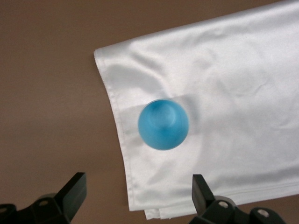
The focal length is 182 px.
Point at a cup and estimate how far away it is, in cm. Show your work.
Location: (163, 124)
Opposite edges: (163, 99), (163, 150)
Span in pixels = 150 - 99 = 51 px
True span: about 7.3 cm
Distance from the camera = focal length * true span / span in pixels = 182 * 7.3 / 51 = 26.1 cm
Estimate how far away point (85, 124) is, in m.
0.35
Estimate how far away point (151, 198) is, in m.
0.35
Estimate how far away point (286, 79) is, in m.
0.33
